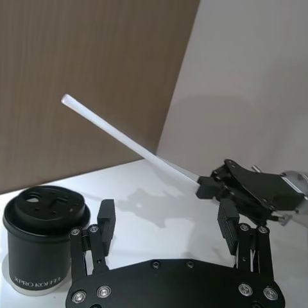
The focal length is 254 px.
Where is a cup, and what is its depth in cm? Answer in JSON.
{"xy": [43, 238], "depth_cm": 25.0}
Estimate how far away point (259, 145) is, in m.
0.725
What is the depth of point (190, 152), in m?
0.846
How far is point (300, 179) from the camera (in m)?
0.325
